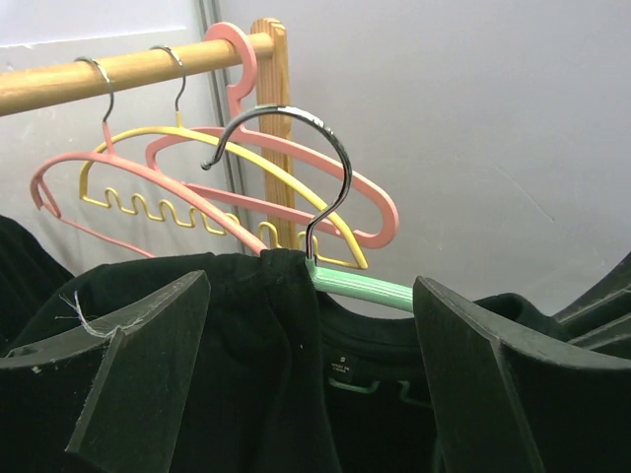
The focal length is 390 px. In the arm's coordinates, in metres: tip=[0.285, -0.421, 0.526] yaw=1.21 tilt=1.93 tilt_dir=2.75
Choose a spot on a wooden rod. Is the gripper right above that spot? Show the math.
Wooden rod: at (37, 88)
Spot straight below the gripper: (318, 400)
Error right in the image ~ -0.199 m
Error up in the image ~ 0.178 m
Image right, in the arm's axes = (cos(yaw), sin(yaw)) = (cos(1.21), sin(1.21)) = (0.353, 0.936)
Image up, in the arm's axes = (-sin(yaw), cos(yaw)) = (-0.936, 0.353)
Move = error right * image right + error up * image up = -0.199 * (0.353, 0.936) + 0.178 * (-0.936, 0.353) = (-0.237, -0.123) m
New position = tip + move = (0.285, -0.421) + (-0.237, -0.123) = (0.048, -0.544) m
Length of the move = sqrt((-0.237)**2 + (-0.123)**2) = 0.267 m
Lined up (within 0.02 m)? 0.267 >= 0.02, so no
